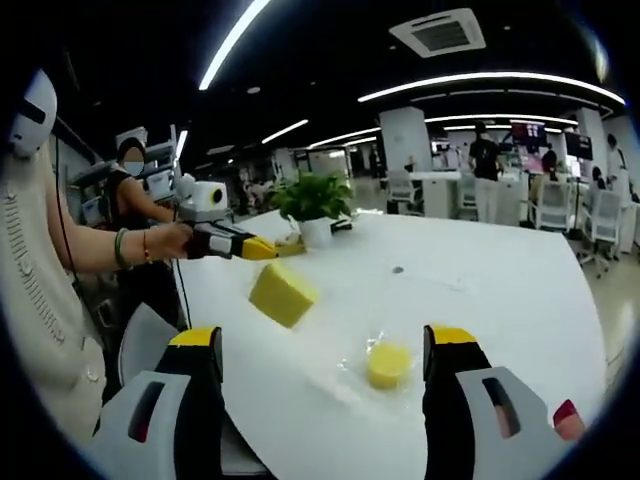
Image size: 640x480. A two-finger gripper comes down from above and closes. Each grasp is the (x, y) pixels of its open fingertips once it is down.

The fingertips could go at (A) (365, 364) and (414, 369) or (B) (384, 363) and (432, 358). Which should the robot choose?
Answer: A

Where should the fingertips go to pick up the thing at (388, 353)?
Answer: [[363, 368], [414, 367]]

